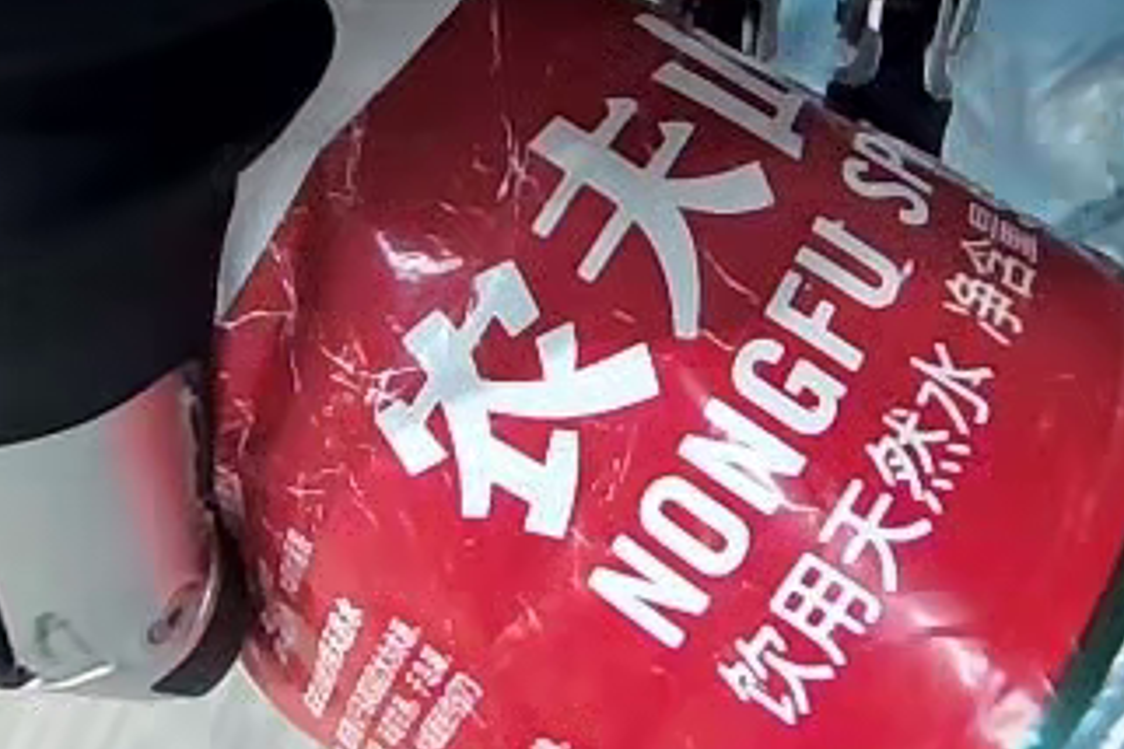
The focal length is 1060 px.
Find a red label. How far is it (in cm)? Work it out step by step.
Pixel: (691, 460)
Opposite edges: (260, 263), (1055, 734)
Apparent size = √((1055 - 260)² + (734 - 263)²) = 924 px
Actual size ≈ 6.5 cm
Distance = focal length · actual size / apparent size = 1060 · 6.5 / 924 = 7.5 cm
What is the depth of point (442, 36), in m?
0.08
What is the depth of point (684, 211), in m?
0.08
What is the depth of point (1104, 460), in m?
0.08
